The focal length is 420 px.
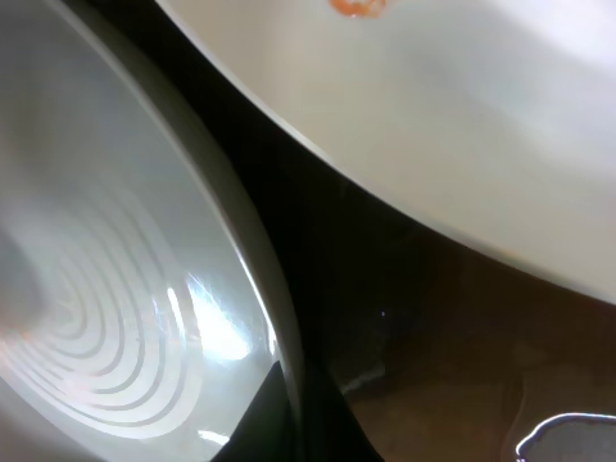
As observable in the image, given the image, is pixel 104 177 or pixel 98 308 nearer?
pixel 104 177

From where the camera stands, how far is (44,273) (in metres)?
0.127

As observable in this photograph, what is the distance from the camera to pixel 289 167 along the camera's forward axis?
85 millimetres

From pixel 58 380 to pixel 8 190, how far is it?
0.234 ft

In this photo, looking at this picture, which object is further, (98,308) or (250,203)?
(98,308)

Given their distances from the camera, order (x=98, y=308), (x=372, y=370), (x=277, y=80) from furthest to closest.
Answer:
(x=98, y=308), (x=372, y=370), (x=277, y=80)

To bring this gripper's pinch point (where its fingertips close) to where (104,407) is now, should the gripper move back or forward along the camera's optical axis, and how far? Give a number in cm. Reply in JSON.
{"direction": "forward", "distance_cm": 4.5}

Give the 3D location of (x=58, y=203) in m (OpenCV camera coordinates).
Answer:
(-0.068, -0.008, 0.112)

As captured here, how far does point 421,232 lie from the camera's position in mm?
79

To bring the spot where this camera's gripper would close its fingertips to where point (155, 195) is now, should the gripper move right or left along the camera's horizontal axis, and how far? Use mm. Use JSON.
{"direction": "left", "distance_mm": 34}

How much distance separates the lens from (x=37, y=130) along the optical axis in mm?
104

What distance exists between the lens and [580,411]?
80 millimetres

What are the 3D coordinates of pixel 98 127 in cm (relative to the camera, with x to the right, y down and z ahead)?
(-4.9, -2.4, 9.6)

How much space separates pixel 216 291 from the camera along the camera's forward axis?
10.1 centimetres

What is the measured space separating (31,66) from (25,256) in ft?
0.193

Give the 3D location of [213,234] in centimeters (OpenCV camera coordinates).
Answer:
(-2.2, 0.1, 9.5)

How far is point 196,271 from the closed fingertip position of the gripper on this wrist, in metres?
0.036

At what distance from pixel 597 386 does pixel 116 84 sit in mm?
114

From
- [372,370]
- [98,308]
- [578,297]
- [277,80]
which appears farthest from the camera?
[98,308]

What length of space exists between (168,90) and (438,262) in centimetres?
6.5

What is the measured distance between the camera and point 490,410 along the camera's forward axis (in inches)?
3.45

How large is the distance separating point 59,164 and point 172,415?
0.263 feet

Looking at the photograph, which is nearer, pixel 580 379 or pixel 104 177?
pixel 580 379

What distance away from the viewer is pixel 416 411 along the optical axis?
0.095 metres

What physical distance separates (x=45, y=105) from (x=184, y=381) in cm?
8.2

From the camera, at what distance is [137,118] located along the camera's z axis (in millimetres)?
91

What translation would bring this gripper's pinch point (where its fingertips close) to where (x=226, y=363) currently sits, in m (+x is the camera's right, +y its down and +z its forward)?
(-0.019, 0.000, 0.013)
